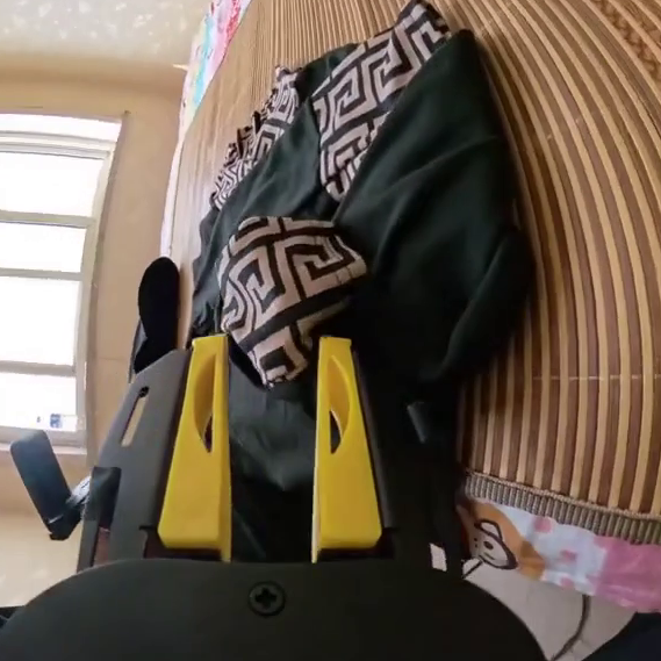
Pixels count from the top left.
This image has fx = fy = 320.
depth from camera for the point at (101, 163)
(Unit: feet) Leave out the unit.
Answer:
5
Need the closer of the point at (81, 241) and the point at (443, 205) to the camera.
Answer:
point at (443, 205)
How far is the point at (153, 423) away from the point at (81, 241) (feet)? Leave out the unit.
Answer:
6
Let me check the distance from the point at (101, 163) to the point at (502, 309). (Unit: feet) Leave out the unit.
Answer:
7
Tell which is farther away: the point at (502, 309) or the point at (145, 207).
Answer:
point at (145, 207)
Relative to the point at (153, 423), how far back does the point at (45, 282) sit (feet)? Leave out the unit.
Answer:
4
